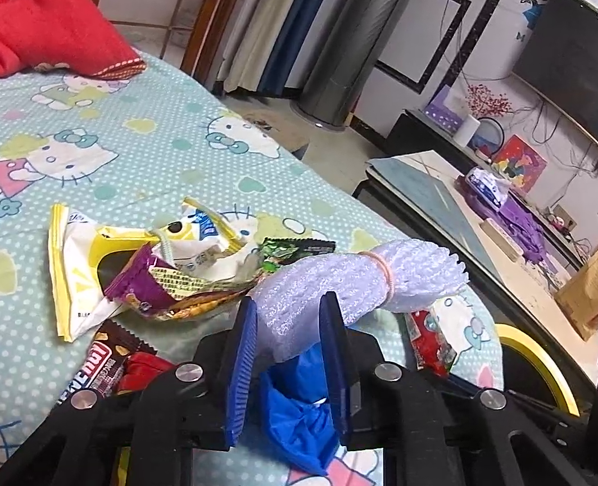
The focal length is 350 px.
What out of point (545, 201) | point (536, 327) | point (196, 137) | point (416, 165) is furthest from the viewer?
point (545, 201)

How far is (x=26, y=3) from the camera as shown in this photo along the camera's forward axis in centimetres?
23.8

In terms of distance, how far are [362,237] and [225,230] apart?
0.150m

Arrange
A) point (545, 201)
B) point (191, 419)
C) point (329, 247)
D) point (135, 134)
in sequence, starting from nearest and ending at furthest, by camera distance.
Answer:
point (191, 419), point (329, 247), point (135, 134), point (545, 201)

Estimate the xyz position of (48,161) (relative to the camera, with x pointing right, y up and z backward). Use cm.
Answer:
(-18.9, 6.0, -20.7)

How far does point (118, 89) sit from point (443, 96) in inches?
88.05

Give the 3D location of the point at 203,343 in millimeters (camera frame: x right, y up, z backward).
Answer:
(-27, -29, -94)

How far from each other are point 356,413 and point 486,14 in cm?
256.7

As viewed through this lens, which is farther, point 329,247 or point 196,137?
point 196,137

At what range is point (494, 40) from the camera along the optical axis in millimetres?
1729

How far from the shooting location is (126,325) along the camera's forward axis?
0.514ft

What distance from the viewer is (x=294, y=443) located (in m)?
0.132

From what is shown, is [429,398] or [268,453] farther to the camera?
[268,453]

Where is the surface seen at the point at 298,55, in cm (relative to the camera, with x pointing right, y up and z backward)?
(0.5, 122.0, -202.6)

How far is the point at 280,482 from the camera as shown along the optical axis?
0.423 ft

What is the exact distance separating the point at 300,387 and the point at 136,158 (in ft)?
0.737

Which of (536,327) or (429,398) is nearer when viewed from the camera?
(429,398)

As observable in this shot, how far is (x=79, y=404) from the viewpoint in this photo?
61 millimetres

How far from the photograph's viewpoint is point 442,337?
0.239 metres

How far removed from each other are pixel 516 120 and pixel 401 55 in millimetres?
930

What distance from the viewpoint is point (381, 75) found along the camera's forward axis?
7.472 feet

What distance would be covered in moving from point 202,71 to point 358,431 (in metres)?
2.211

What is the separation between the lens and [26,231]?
160 mm
